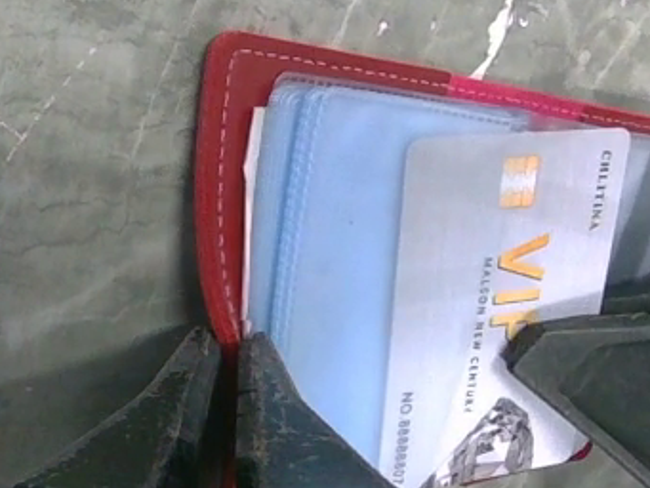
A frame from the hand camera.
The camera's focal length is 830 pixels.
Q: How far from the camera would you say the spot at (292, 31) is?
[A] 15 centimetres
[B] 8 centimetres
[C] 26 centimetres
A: A
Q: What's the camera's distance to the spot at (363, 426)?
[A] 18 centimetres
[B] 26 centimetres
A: A
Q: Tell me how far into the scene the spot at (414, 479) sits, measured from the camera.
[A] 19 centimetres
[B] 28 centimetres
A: A
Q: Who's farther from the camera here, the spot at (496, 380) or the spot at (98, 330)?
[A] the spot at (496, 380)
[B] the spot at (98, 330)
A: A
